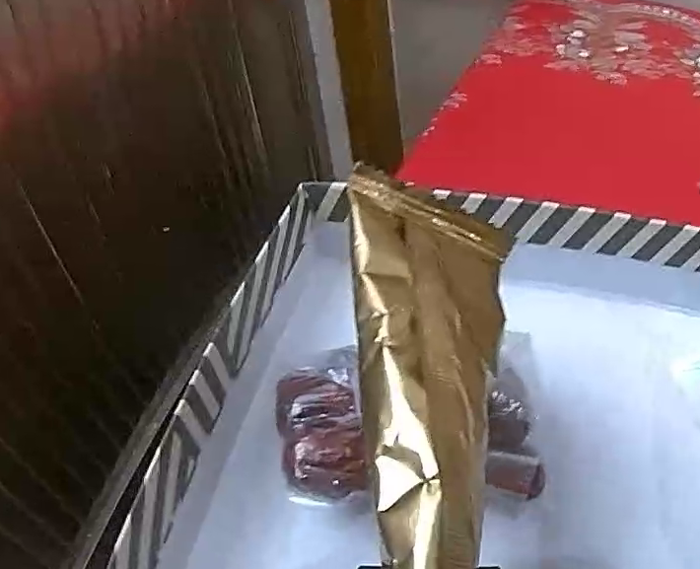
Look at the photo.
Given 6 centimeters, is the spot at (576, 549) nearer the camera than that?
No

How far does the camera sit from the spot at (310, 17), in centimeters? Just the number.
58.6

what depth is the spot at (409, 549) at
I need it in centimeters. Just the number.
9.4

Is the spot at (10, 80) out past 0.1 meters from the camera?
Yes

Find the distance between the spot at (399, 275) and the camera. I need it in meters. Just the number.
0.133

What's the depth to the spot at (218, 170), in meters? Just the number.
0.519

